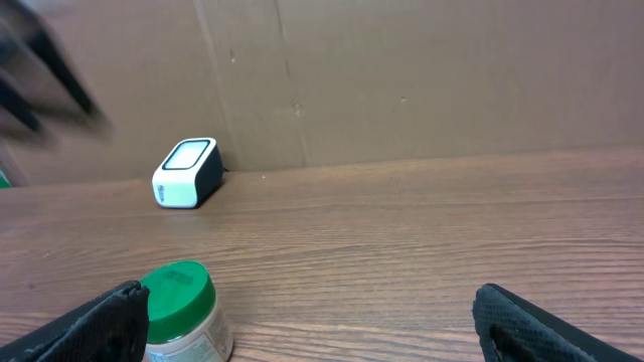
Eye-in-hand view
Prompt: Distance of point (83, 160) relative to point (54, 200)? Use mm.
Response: 120 millimeters

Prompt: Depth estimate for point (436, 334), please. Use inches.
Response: 11.2 inches

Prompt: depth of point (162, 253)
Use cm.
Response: 45.6 centimeters

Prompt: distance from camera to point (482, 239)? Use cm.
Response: 38.8 centimeters

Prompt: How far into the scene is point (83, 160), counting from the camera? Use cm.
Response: 77.6 centimeters

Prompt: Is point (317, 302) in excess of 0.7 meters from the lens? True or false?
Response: false

